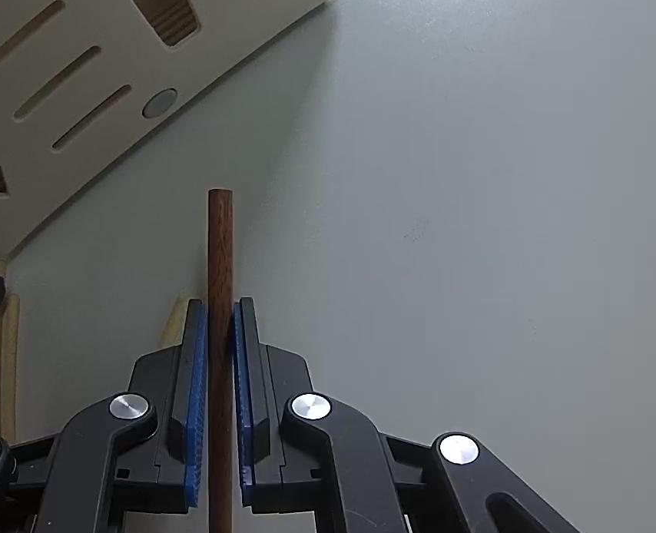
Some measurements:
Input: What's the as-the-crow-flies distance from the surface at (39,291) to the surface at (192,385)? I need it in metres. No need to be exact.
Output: 0.11 metres
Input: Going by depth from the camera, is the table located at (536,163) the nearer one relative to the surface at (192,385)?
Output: no
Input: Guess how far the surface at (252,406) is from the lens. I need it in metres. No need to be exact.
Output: 0.09 metres
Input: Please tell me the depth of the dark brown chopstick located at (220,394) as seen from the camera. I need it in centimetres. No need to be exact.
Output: 12 centimetres
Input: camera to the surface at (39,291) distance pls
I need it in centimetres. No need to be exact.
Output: 16 centimetres
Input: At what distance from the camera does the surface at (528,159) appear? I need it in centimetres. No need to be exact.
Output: 16 centimetres
